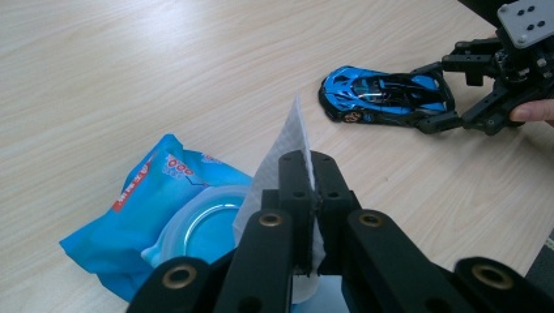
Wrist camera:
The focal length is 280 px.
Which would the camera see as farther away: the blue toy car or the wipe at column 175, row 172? The blue toy car.
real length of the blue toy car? 154 mm.
